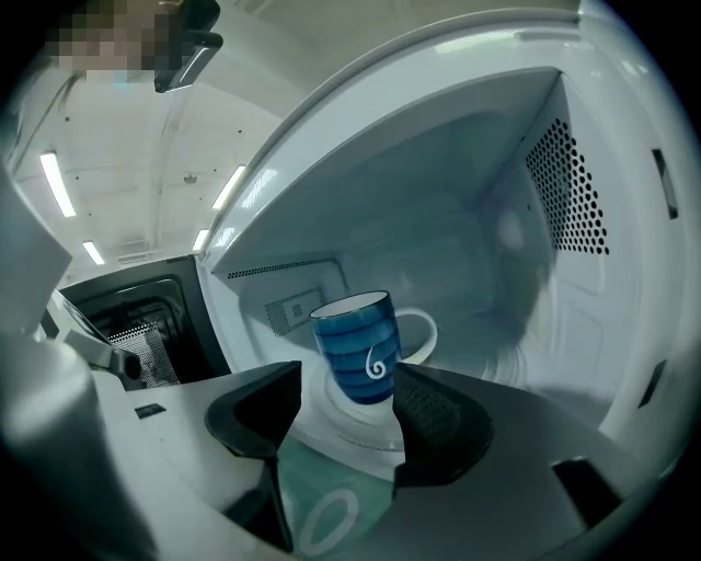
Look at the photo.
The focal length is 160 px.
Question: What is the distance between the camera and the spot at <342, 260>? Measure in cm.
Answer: 35.8 cm

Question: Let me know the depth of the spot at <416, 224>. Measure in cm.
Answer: 26.1 cm

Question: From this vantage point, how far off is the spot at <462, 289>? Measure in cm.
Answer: 25.5 cm

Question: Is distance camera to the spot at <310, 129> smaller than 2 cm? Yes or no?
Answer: no

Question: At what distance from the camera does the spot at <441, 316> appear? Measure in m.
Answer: 0.274 m

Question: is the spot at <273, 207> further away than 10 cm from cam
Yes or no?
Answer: no

